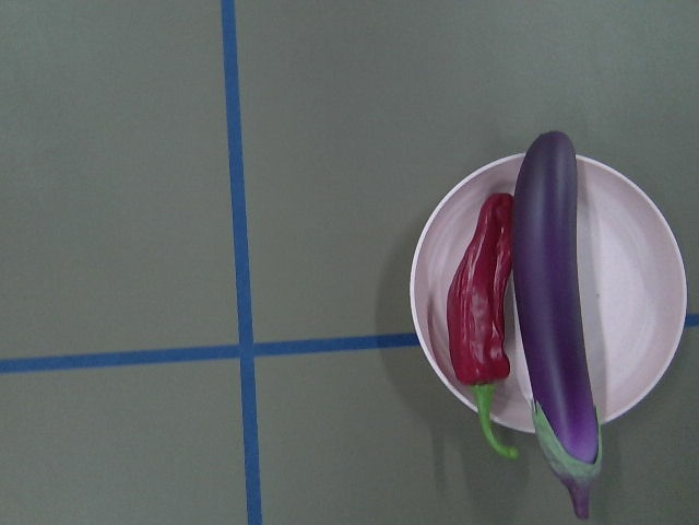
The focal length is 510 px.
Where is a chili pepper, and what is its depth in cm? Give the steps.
Position in the image: (476, 290)
Endpoints: (479, 216), (483, 431)
Apparent size = sqrt((483 - 479)**2 + (431 - 216)**2) = 215 px
Physical size ~ 14.6 cm
Distance = focal length * physical size / apparent size = 510 * 14.6 / 215 = 34.6 cm
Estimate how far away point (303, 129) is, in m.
0.38
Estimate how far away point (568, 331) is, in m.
0.32
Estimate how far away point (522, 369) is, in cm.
37.1
